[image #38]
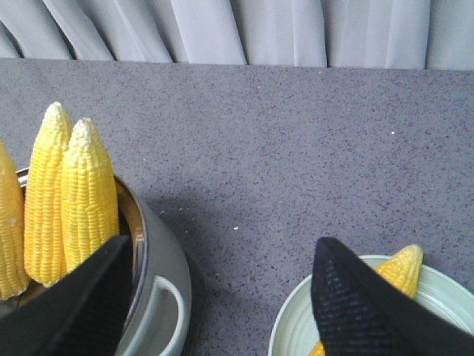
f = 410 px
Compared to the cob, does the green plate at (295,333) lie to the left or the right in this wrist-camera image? right
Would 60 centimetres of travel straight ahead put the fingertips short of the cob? nope
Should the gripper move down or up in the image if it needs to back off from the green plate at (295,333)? up
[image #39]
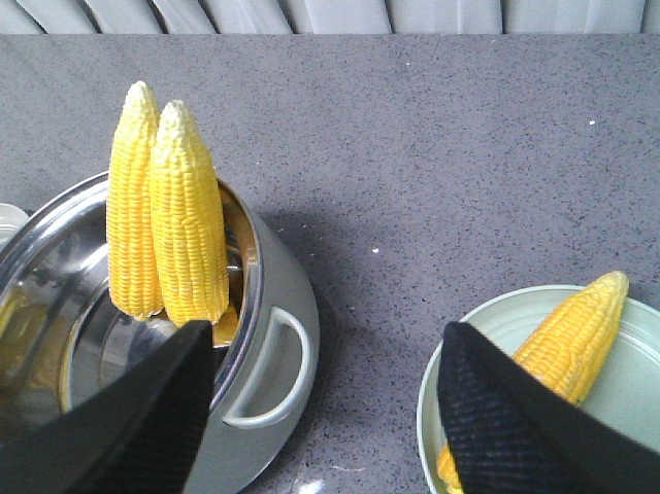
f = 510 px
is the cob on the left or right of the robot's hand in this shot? right
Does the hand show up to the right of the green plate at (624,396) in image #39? nope
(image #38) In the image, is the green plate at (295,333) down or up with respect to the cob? down
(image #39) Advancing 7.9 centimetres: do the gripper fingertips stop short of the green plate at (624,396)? yep
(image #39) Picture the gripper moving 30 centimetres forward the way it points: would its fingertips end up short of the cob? nope
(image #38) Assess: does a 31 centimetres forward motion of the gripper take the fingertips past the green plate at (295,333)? yep
